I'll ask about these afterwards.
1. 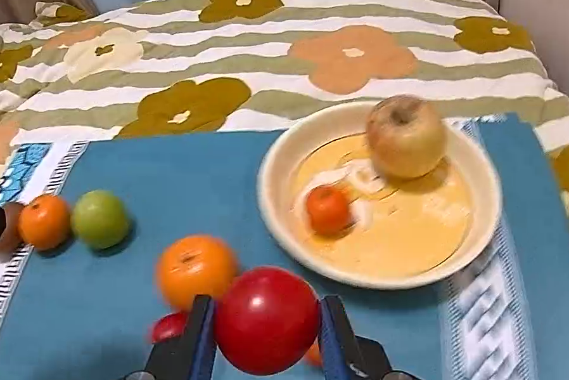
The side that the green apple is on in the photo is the left.
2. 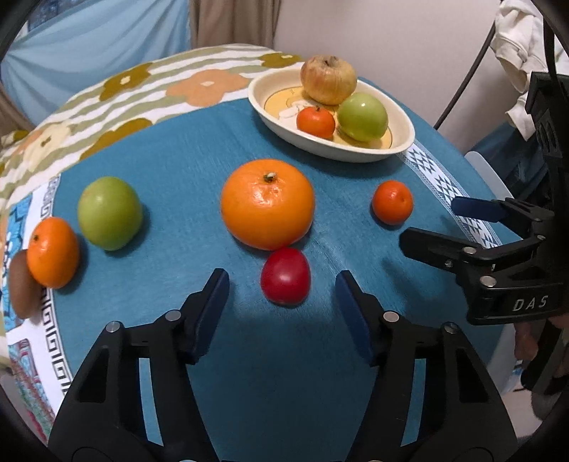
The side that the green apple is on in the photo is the left.
